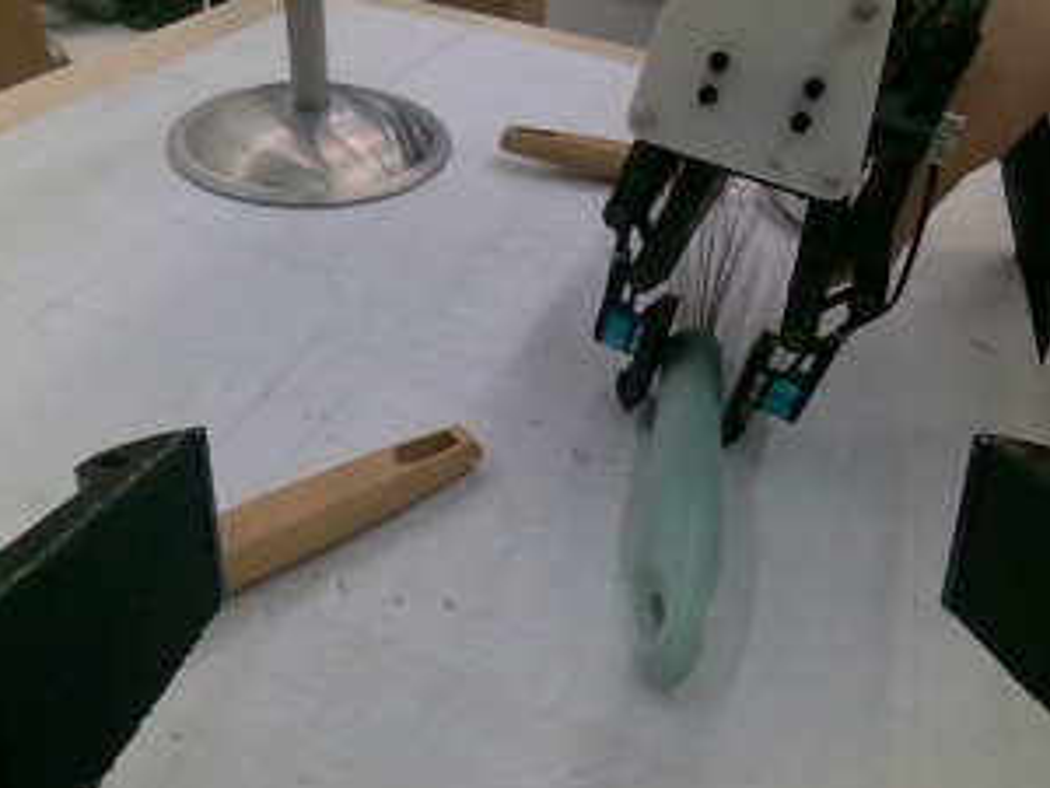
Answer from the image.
If a scanner read the photo column by column starting from the left, which would it reach first: the pale green handle located at [680, 541] or the wooden handle located at [292, 520]?
=> the wooden handle
Using column numbers that increase to the right, is the column of the wooden handle located at [292, 520] the smaller number compared with the pale green handle located at [680, 541]?
=> yes
